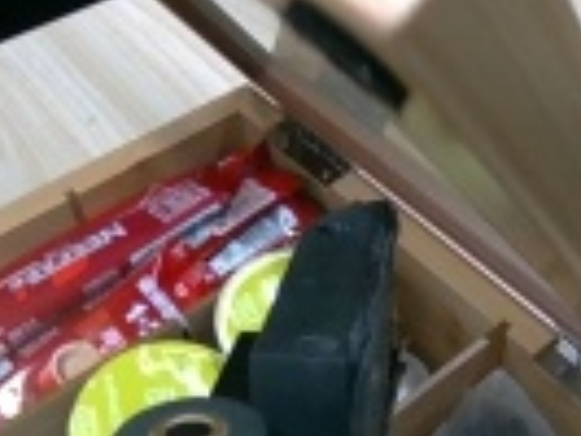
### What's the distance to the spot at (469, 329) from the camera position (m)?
around 0.293 metres

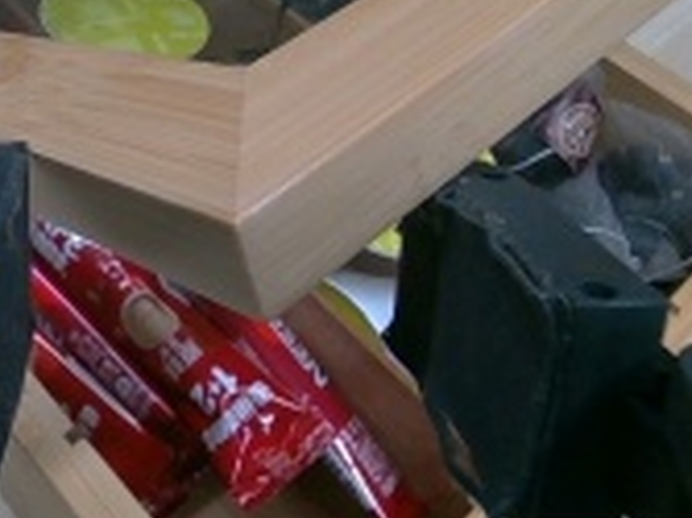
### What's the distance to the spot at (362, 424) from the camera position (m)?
around 0.232 metres

